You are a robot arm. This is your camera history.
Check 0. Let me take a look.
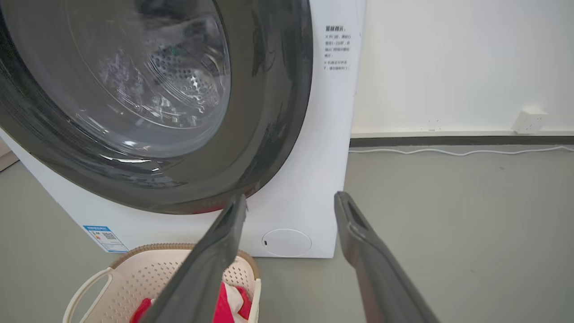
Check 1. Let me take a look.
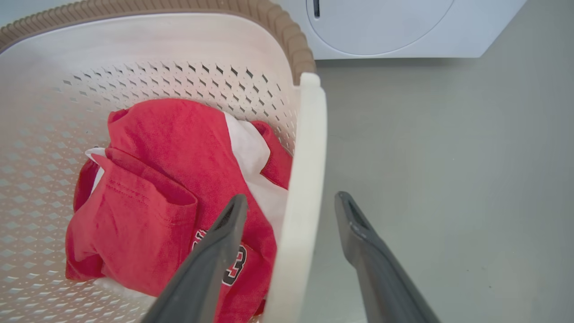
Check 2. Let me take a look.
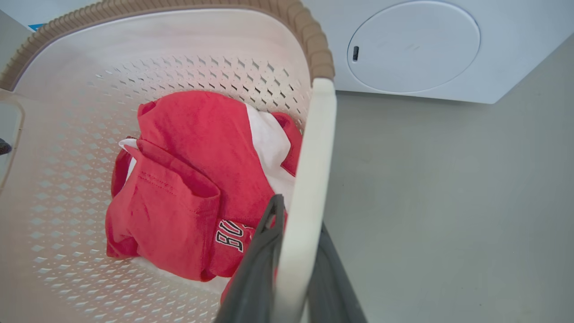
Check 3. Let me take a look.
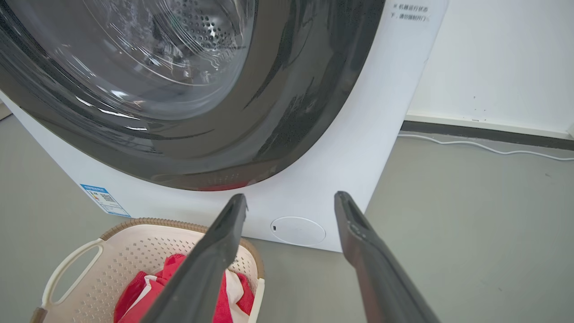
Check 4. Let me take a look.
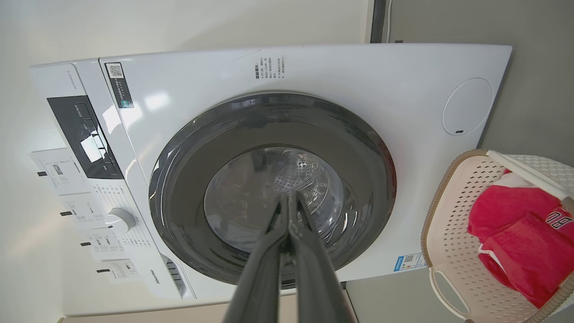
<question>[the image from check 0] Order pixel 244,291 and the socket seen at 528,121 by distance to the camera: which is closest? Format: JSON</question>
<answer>{"answer": "pixel 244,291"}</answer>
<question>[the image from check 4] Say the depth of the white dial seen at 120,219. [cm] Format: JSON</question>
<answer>{"answer_cm": 45.8}</answer>
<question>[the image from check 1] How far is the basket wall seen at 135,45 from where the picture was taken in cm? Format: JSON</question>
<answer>{"answer_cm": 15.2}</answer>
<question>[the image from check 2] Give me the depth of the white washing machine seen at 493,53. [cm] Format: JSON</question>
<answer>{"answer_cm": 16.8}</answer>
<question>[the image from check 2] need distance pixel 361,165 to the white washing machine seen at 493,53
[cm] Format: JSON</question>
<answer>{"answer_cm": 14.0}</answer>
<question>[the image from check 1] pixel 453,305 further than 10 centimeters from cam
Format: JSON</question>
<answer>{"answer": true}</answer>
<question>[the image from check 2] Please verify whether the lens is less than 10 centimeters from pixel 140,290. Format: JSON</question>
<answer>{"answer": false}</answer>
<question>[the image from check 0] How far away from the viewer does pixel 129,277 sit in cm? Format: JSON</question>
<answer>{"answer_cm": 42.4}</answer>
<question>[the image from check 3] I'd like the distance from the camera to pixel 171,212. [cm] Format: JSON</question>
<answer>{"answer_cm": 47.3}</answer>
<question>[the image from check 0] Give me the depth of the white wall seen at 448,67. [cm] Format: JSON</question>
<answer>{"answer_cm": 70.0}</answer>
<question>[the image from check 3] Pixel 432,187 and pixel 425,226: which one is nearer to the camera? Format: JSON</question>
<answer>{"answer": "pixel 425,226"}</answer>
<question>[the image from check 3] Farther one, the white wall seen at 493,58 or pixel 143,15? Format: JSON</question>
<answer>{"answer": "white wall seen at 493,58"}</answer>
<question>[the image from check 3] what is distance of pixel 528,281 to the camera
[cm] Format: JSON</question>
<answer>{"answer_cm": 39.9}</answer>
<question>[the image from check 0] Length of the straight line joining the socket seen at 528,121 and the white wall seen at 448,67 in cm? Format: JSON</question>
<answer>{"answer_cm": 39.1}</answer>
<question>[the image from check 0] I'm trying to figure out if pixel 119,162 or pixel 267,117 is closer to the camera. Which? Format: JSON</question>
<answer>{"answer": "pixel 267,117"}</answer>
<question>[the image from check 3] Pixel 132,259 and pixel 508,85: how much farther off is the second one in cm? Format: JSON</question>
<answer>{"answer_cm": 21.1}</answer>
